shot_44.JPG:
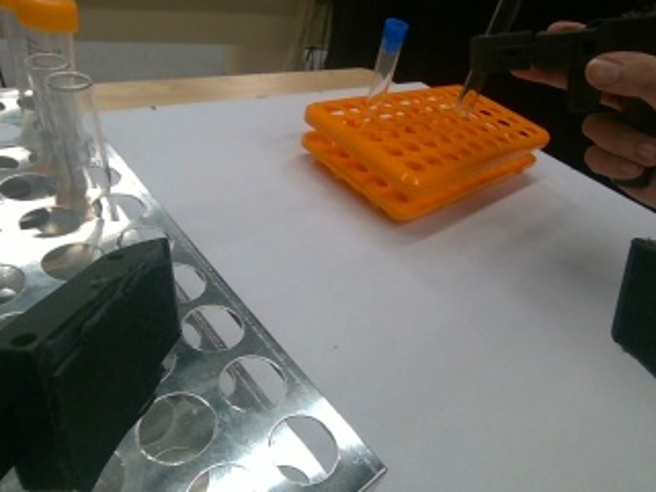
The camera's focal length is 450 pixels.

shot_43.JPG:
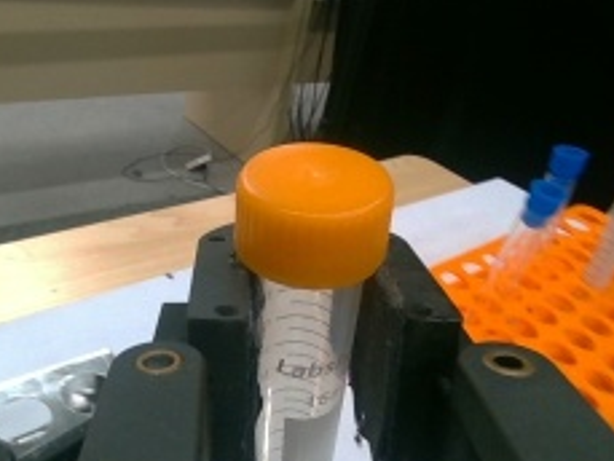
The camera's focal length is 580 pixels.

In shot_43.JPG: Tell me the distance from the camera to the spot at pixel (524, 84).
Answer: 124.4 centimetres.
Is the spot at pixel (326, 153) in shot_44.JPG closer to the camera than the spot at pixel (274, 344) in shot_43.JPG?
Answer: No.
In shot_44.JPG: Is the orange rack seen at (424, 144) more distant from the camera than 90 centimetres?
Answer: No.
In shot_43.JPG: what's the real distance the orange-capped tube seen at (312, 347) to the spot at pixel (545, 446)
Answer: 3.9 centimetres.
